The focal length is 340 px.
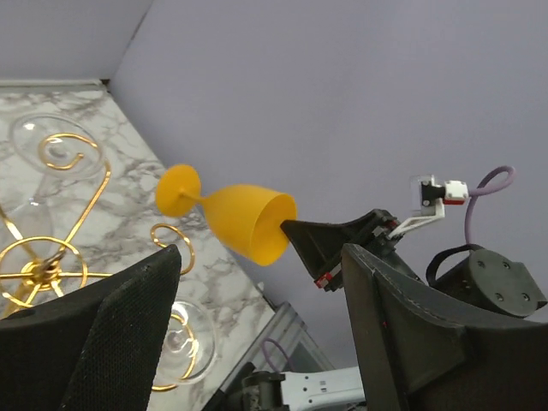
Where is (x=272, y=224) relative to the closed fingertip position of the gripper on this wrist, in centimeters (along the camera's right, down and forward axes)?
(0.2, -0.2, 23.7)

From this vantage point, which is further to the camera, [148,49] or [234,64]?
[148,49]

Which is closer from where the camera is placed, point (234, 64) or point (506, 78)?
point (506, 78)

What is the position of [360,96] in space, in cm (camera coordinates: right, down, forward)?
(15.4, -21.1, 62.1)

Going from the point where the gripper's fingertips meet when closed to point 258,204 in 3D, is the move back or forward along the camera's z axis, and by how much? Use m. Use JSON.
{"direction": "forward", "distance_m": 0.198}

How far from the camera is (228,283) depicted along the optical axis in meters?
0.780

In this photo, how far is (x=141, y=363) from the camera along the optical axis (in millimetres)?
105

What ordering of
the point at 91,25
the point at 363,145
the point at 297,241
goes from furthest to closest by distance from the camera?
the point at 91,25
the point at 363,145
the point at 297,241

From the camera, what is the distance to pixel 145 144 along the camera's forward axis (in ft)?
2.737

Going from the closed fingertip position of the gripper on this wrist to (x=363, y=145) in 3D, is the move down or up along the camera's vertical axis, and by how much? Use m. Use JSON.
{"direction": "up", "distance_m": 0.143}

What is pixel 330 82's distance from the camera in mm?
637

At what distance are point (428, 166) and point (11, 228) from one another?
1.984 feet

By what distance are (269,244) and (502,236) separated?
465 mm

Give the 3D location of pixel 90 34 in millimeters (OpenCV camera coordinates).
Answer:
(-404, -379, 717)

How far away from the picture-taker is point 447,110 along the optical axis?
0.565 meters

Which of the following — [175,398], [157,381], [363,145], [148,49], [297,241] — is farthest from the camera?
[148,49]

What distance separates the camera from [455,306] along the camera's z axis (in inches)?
3.11

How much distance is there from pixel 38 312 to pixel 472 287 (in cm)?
27.0

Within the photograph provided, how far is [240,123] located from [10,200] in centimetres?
45.2

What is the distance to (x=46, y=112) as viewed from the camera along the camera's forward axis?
688 millimetres

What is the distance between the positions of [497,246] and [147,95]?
33.52 inches

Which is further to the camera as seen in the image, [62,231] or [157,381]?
[62,231]

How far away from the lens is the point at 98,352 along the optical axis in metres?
0.079

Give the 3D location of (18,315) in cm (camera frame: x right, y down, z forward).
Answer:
(-5.8, 2.4, 7.4)

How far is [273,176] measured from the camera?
0.765m

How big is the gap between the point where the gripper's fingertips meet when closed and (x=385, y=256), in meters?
0.216

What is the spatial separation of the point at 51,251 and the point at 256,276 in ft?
2.143
